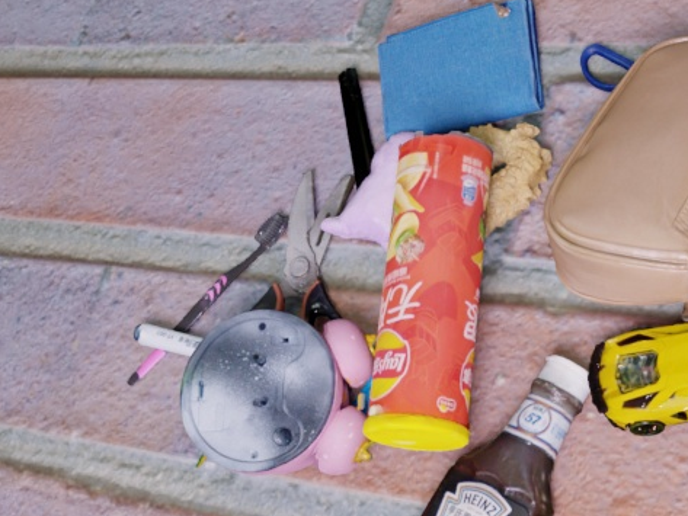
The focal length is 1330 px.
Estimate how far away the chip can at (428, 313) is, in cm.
92.2
